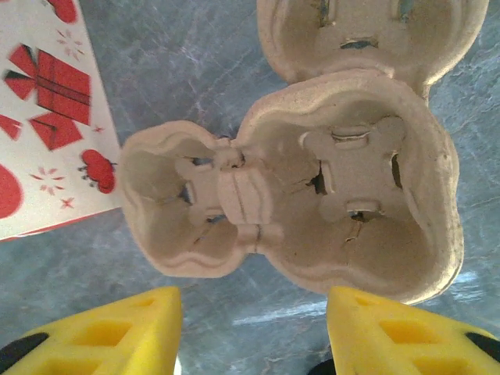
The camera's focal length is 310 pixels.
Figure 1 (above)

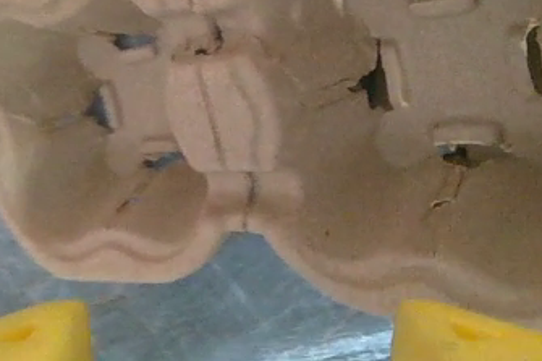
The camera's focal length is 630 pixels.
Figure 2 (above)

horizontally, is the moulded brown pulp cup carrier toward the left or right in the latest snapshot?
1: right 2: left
1
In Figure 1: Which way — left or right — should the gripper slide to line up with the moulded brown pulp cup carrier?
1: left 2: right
2
